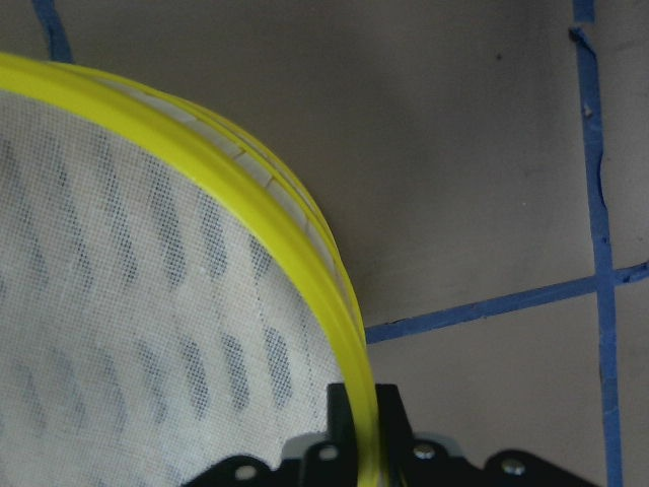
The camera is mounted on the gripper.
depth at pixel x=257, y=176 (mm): 117
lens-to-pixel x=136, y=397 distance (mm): 161
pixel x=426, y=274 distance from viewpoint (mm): 249
